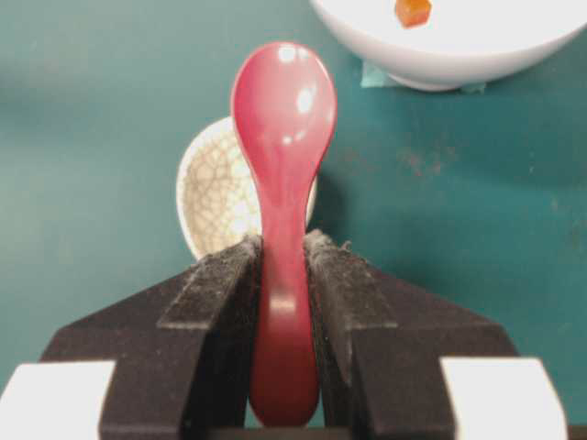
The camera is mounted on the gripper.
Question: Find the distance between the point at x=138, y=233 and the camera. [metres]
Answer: 0.30 m

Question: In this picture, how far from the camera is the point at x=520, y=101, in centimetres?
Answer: 33 cm

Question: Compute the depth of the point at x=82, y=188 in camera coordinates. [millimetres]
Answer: 316 mm

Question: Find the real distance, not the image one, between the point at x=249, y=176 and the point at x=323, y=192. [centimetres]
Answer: 4 cm

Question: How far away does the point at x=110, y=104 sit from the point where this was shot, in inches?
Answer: 14 in

